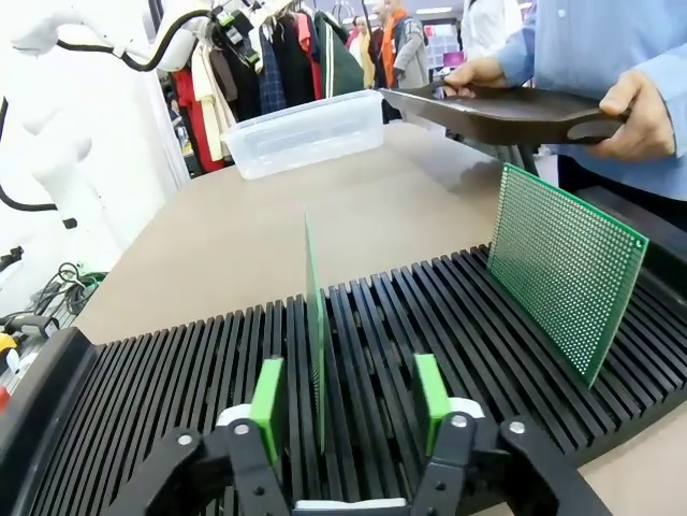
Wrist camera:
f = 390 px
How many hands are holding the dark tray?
Two
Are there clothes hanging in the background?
Yes, clothes are hanging in the background.
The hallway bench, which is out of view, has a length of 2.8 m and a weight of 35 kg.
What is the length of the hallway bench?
2.8 m
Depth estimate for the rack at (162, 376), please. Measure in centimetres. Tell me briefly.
Along the camera's viewing axis, the rack at (162, 376) is 22.7cm out.
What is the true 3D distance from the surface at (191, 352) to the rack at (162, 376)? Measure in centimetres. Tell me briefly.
The actual distance between the surface at (191, 352) and the rack at (162, 376) is close to 2.7cm.
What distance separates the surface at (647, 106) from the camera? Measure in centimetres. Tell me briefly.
From the lens, the surface at (647, 106) is about 23.4cm away.
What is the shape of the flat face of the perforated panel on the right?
Rectangular
